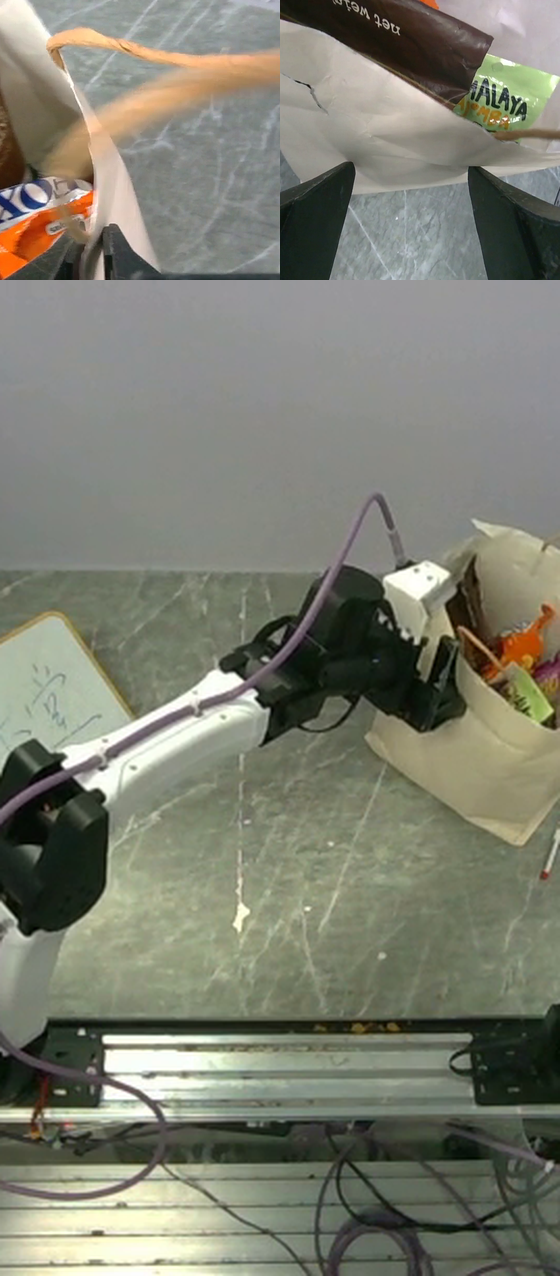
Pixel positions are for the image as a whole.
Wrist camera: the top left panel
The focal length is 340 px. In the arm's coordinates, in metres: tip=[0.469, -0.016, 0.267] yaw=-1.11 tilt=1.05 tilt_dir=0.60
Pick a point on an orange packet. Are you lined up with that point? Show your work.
Orange packet: pixel (10, 242)
Where the gripper would land, going straight down: (160, 235)
Offset right in the picture ≈ -0.064 m
Offset up in the picture ≈ -0.008 m
Picture right, in the arm's axes = (cos(yaw), sin(yaw)) = (cos(-1.11), sin(-1.11)) = (0.445, -0.896)
Picture up, in the arm's axes = (-sin(yaw), cos(yaw)) = (0.896, 0.445)
Move = offset right × picture right + offset up × picture up = -0.064 × (0.445, -0.896) + (-0.008) × (0.896, 0.445) = (-0.036, 0.054) m
New position = tip + move = (0.469, -0.016) + (-0.036, 0.054) = (0.433, 0.038) m
Length of the move = √((-0.036)² + 0.054²) = 0.065 m
Lined up (within 0.02 m)? 0.065 ≥ 0.02, so no
